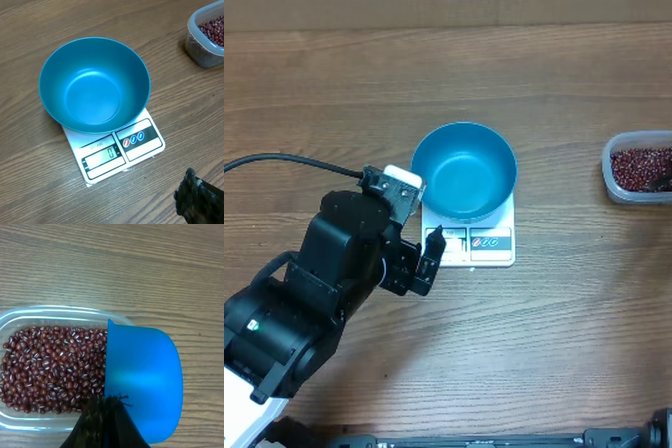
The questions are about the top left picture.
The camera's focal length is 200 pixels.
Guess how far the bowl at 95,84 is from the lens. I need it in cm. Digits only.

37.2

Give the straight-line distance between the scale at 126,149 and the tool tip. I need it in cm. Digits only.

26.1

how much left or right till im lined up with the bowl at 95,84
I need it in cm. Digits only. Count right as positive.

1.6

